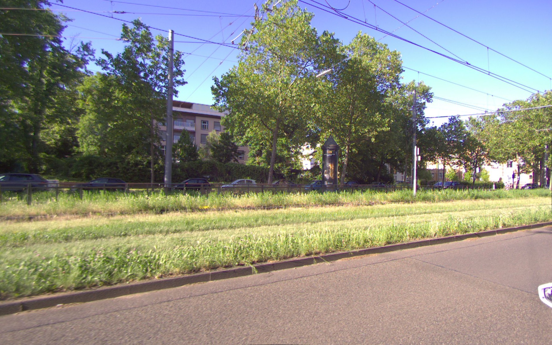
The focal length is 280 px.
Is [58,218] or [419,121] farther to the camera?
[419,121]

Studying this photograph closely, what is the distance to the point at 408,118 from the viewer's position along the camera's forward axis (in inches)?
1440

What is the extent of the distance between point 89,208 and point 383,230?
892 centimetres

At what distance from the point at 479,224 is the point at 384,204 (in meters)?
5.73

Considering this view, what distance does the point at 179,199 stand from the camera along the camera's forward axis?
1114 centimetres

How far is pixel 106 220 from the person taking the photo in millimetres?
7952

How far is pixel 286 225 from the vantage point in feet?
24.8

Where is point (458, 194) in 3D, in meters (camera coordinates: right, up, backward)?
(12.50, -1.32, -19.58)

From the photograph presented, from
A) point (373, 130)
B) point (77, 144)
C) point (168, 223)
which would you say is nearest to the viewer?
point (168, 223)

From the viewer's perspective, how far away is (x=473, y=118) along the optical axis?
44825 millimetres

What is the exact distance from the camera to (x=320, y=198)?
13.7 meters

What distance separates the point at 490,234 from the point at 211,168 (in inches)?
1375

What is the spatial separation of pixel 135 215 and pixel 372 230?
695cm

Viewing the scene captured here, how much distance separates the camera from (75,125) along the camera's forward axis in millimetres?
48362

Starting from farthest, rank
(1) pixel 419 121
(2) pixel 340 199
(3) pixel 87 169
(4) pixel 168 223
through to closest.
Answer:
(1) pixel 419 121
(3) pixel 87 169
(2) pixel 340 199
(4) pixel 168 223

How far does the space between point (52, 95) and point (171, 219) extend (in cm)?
3860

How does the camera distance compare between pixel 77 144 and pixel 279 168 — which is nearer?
pixel 279 168

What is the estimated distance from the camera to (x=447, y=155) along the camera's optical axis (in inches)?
1503

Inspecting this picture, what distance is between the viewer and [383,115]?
28703 millimetres

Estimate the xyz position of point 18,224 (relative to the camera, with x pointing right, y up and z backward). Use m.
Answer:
(-6.35, -1.17, -6.93)

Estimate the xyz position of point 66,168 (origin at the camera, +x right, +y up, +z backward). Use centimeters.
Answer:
(-2400, 63, -3215)

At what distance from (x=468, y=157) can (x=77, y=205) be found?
148 ft

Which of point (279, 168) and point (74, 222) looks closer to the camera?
point (74, 222)
